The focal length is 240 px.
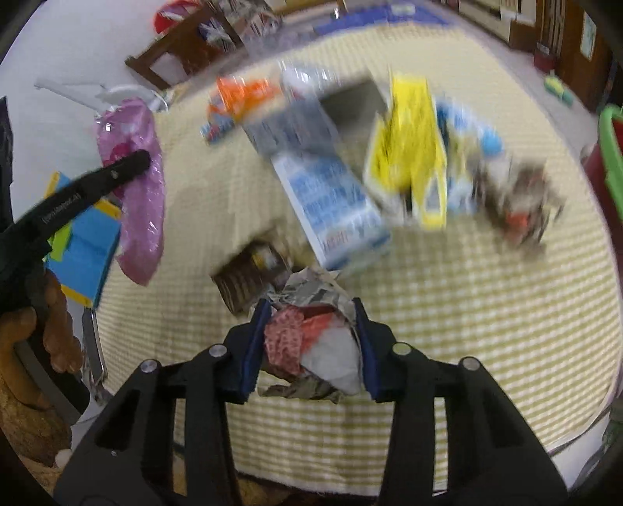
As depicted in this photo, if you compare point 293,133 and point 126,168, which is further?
point 293,133

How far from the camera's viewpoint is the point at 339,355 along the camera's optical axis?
9.0 centimetres

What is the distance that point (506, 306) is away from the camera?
5.08 inches

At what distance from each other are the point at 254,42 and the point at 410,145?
613 mm

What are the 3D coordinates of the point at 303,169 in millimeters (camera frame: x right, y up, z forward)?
(-5, 57, 178)

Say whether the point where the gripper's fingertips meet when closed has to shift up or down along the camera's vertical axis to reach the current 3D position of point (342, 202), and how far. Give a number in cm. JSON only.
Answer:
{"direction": "up", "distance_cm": 6.5}

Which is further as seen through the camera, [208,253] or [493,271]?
[208,253]

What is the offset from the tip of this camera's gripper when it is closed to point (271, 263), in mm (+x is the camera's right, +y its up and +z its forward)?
(-32, 21, 59)

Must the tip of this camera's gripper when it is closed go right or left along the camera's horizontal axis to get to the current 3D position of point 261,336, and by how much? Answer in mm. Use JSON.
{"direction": "left", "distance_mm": 22}

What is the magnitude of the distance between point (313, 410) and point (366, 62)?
1.346ft

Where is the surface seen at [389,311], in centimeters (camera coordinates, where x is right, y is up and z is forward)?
(5.8, -4.8, 16.2)

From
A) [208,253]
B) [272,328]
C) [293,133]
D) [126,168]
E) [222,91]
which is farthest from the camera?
[222,91]

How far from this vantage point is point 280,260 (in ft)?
0.617

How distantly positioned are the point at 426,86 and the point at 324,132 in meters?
0.092

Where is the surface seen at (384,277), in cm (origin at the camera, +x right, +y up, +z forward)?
(5.5, -2.4, 17.1)

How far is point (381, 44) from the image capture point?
27.0 centimetres

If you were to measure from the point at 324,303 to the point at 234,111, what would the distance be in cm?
27.2

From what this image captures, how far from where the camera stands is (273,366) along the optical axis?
3.57 inches

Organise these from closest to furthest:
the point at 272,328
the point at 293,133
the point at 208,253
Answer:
the point at 272,328 < the point at 293,133 < the point at 208,253

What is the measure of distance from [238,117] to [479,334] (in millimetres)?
352

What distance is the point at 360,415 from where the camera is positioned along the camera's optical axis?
13.9cm

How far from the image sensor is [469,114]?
0.450 ft

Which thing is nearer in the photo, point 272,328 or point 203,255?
point 272,328

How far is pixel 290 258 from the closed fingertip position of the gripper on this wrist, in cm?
7.9

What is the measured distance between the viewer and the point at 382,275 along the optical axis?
172 millimetres

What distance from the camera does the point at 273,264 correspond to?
18.8 centimetres

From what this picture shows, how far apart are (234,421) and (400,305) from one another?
0.176 meters
